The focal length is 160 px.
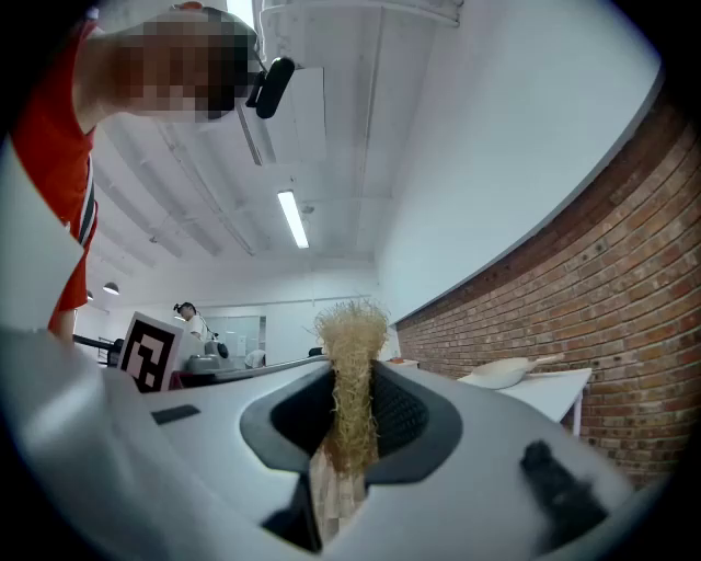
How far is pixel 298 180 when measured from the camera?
2.25 metres

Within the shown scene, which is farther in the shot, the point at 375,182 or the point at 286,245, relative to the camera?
the point at 286,245

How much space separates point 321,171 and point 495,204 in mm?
2234

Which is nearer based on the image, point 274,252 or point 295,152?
point 295,152

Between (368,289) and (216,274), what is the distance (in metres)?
3.80

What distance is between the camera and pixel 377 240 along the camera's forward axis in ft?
11.30

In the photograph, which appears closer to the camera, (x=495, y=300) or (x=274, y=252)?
(x=495, y=300)

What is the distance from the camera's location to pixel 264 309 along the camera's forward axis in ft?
10.76

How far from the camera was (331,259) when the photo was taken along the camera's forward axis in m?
3.81

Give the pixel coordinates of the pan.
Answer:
[501,373]

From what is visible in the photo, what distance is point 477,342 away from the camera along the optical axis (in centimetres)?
111.2

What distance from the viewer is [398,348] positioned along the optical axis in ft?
9.90

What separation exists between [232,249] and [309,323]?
2786 millimetres

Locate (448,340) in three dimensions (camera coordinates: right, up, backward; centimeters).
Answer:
(99.2, -63.0, -150.9)

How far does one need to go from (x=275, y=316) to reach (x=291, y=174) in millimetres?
2678

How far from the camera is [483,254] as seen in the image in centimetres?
89.2

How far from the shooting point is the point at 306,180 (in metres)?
2.26

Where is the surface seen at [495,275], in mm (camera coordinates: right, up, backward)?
(992, 25, -933)
